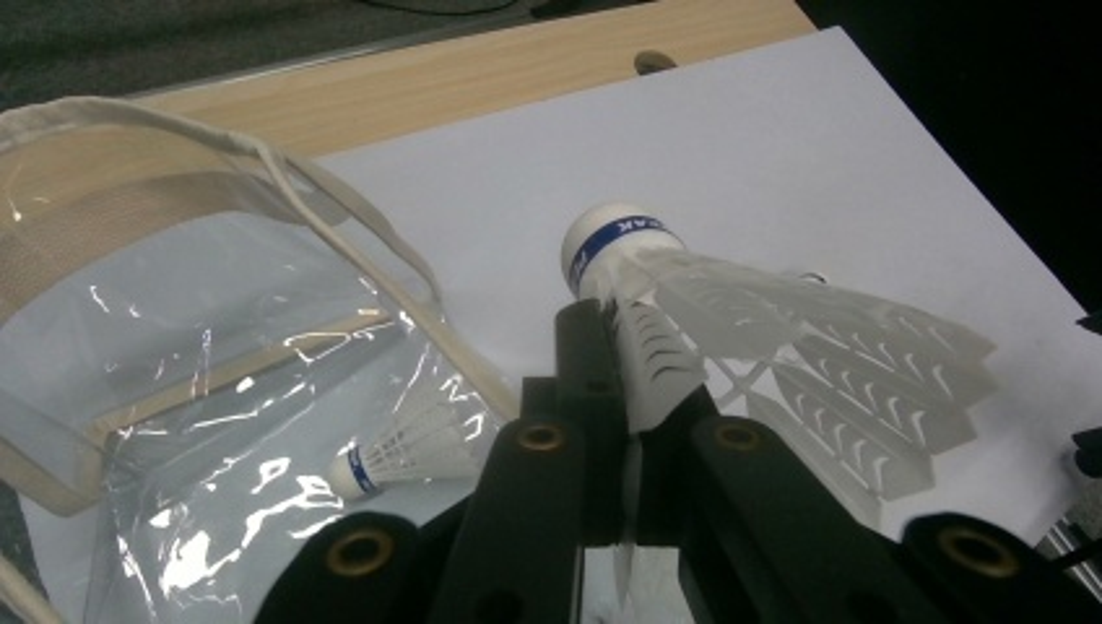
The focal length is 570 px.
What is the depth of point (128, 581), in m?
0.28
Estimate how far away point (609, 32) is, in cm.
56.4
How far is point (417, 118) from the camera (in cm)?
46.4
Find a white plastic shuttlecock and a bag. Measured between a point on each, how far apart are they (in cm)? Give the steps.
White plastic shuttlecock: pixel (419, 448), depth ~ 30.6 cm
Bag: pixel (227, 336), depth ~ 33.6 cm
Difference in the image plane ~ 13.6 cm
Depth difference = 33.6 - 30.6 = 3.0 cm
Total distance = sqrt(difference in the image plane**2 + depth difference**2) = sqrt(13.6**2 + 3.0**2) = 13.9 cm
